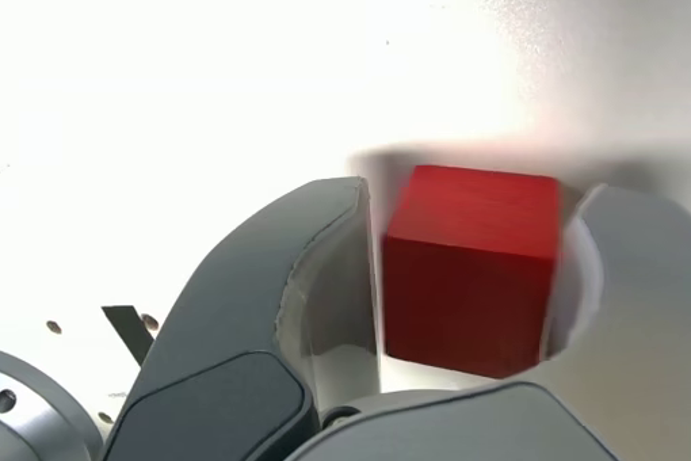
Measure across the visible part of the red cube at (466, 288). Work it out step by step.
True size ≈ 5.4 cm
Edges: (458, 371), (479, 170)
Size in the image = √((479 - 458)² + (371 - 170)²) = 202 px
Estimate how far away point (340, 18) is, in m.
0.140
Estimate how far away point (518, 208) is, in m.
0.128
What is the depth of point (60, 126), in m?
0.190
